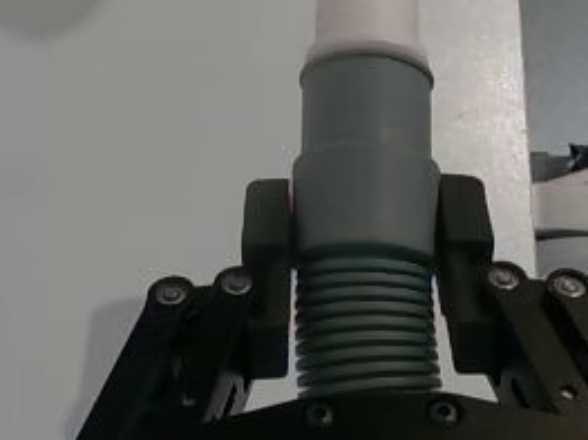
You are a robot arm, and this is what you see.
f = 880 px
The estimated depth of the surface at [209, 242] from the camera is 275 millimetres.
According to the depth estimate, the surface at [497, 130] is 304 millimetres from the camera.
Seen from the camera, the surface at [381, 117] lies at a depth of 168 millimetres.
